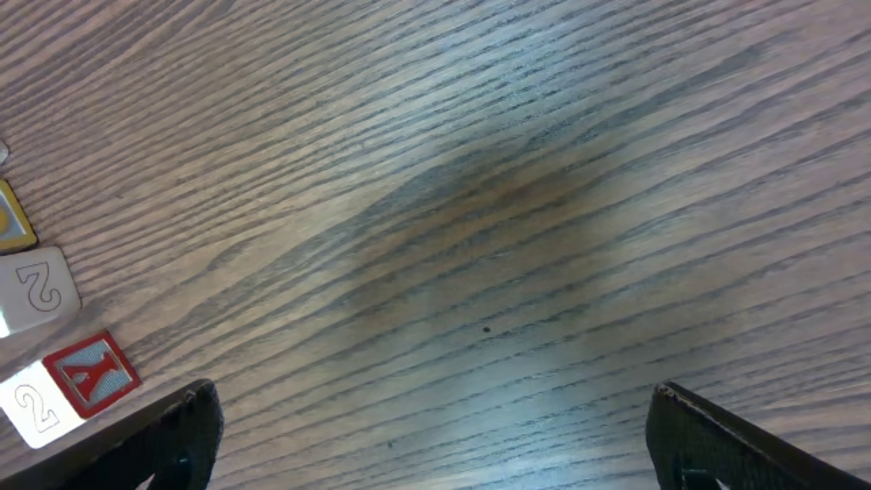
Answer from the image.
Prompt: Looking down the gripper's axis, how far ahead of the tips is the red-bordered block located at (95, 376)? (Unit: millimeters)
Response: 70mm

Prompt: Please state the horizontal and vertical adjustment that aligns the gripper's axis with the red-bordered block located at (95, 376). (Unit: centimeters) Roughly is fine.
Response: 14cm to the left, 6cm down

